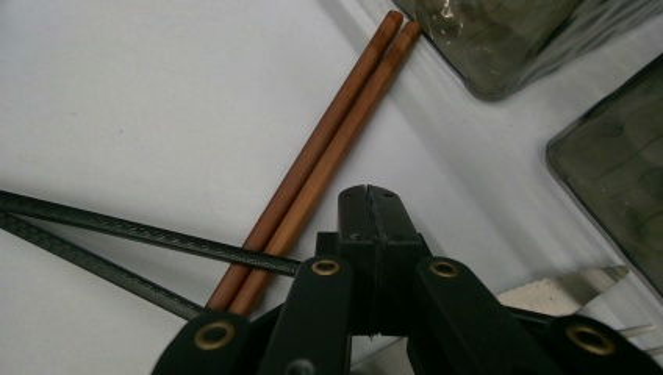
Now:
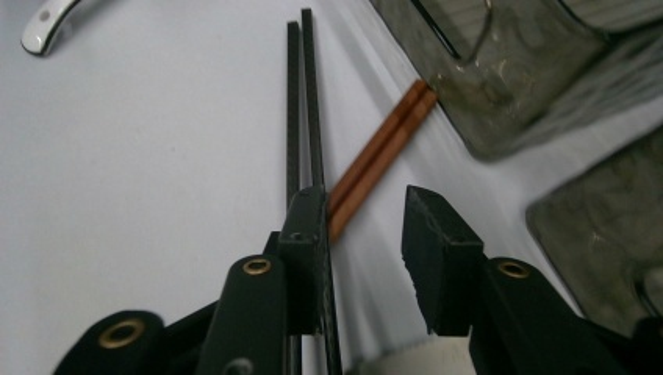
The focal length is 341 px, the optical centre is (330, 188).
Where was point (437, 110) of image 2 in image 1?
[422, 43]
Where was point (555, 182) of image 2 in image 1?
[572, 114]
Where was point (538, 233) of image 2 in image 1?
[564, 174]
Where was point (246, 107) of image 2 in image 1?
[192, 62]
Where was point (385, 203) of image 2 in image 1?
[377, 160]
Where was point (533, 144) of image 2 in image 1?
[543, 73]
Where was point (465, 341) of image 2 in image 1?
hidden
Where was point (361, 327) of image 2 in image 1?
hidden
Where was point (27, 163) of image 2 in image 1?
out of view
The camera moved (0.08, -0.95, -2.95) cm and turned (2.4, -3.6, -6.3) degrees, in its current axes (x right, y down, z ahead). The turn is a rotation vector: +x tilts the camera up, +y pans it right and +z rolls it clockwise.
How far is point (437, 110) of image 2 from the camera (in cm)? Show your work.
In image 1: (422, 43)
Lens distortion: small
With the camera's turn undone = (422, 43) rotated by (-2.4, 3.6, 6.3) degrees = (458, 69)
Shift in y = 69 - 110 = -41 px
Pixels from centre = 69 - 188 = -119 px
Depth = (focal length * move down - pixels from centre * move ahead) / shift = (341 * (-0.95) - (-119) * (-2.95)) / (-41) = (-323.95 - 351.05) / (-41) = -675 / (-41) = 16.5 cm
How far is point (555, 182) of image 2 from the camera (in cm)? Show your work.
In image 1: (572, 114)
Lens distortion: small
With the camera's turn undone = (572, 114) rotated by (-2.4, 3.6, 6.3) degrees = (610, 155)
Shift in x = 610 - 555 = 55 px
Pixels from centre = 610 - 330 = 280 px
Depth = (focal length * move right - pixels from centre * move ahead) / shift = (341 * 0.08 - 280 * (-2.95)) / 55 = (27.28 - (-826)) / 55 = 853.28 / 55 = 15.5 cm
